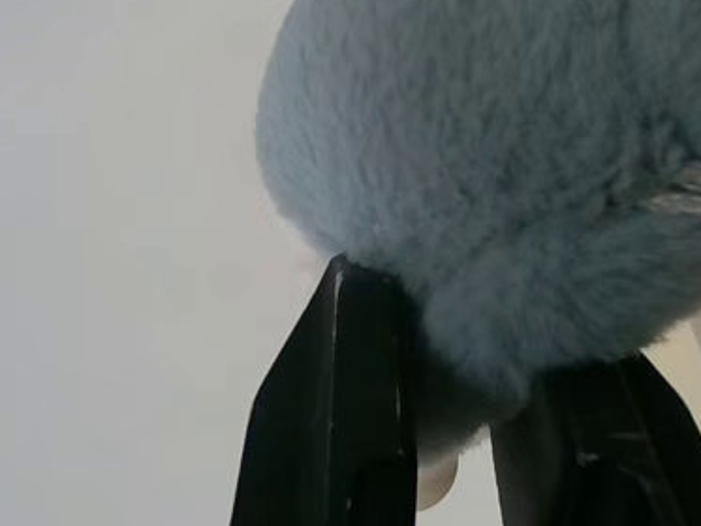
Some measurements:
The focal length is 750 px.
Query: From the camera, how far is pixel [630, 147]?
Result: 64 millimeters
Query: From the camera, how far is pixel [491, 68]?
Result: 67 millimeters
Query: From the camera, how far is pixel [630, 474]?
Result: 62 millimeters
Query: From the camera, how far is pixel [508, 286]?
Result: 68 millimeters
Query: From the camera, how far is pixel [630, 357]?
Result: 69 millimeters
